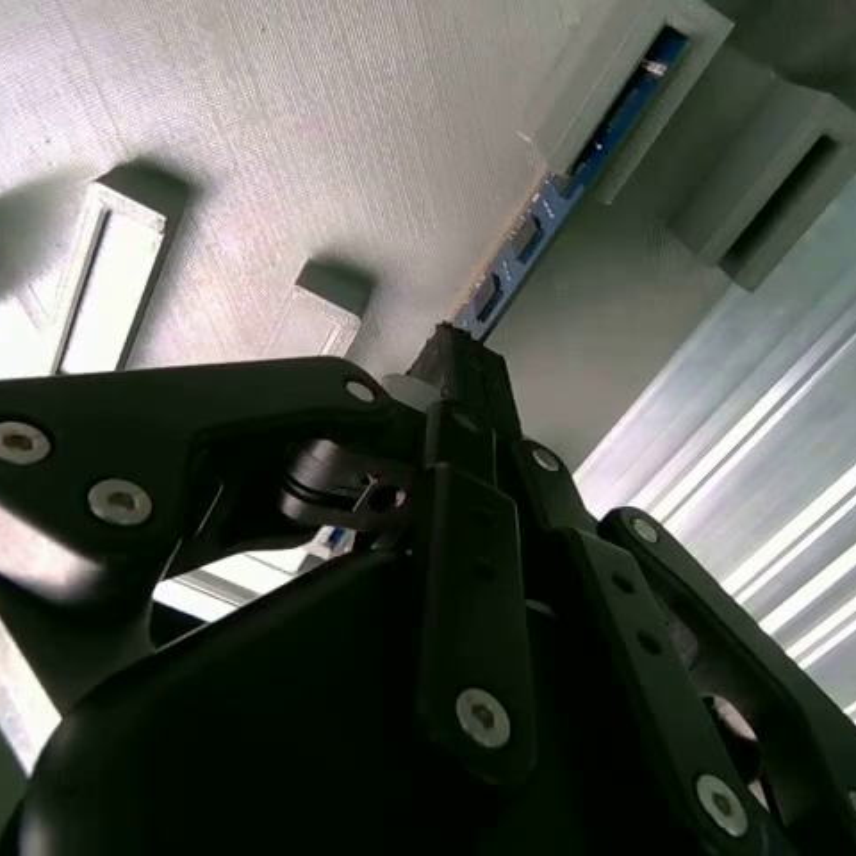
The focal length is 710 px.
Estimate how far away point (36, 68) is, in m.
0.147
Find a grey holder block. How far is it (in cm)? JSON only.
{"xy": [801, 143], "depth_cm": 12.7}
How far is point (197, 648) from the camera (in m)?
0.067
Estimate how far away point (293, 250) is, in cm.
16.6
